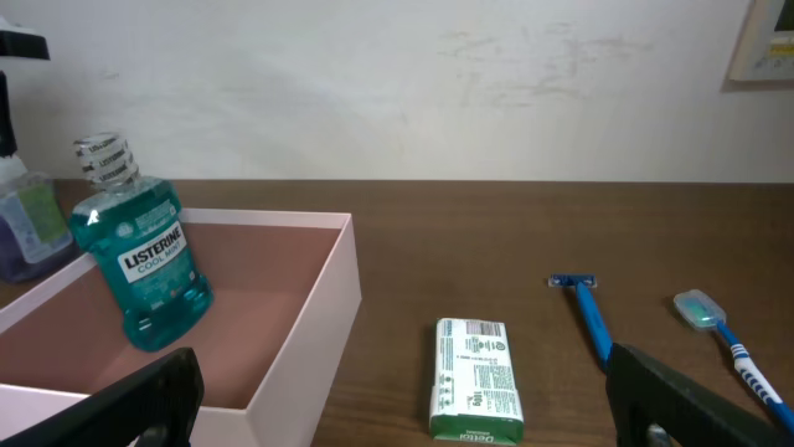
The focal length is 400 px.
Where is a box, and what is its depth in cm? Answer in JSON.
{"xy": [478, 379], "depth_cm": 26.3}
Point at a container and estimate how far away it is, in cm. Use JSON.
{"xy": [318, 354], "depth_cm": 26.7}
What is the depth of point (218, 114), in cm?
62.3
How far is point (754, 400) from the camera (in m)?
0.271
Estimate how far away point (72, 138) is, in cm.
67.6
